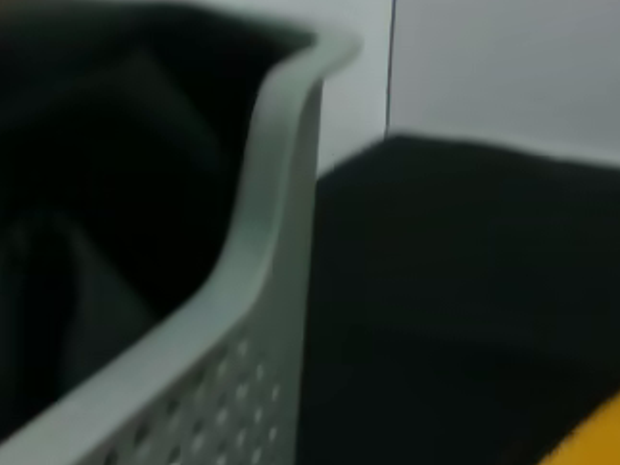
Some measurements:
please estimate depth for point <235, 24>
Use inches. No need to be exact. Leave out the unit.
9
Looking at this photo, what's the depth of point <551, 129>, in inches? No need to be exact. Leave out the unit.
32
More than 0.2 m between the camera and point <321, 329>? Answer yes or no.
Yes.
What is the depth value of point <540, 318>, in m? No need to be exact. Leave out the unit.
0.53
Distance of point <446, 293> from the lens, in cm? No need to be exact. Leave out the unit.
55
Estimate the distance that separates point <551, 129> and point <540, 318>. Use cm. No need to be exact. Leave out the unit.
30
